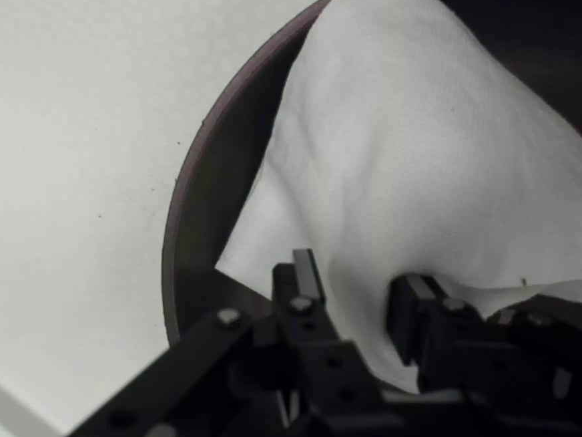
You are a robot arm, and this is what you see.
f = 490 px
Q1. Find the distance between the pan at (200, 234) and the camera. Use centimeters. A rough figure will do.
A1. 26 centimeters

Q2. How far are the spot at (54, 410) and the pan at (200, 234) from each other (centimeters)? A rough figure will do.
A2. 18 centimeters

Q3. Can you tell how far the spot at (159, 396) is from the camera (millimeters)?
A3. 90 millimeters

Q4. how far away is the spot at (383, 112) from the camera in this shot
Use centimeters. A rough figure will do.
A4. 16 centimeters

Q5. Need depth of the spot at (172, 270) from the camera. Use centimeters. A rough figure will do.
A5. 25 centimeters

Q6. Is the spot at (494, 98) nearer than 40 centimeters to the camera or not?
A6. yes

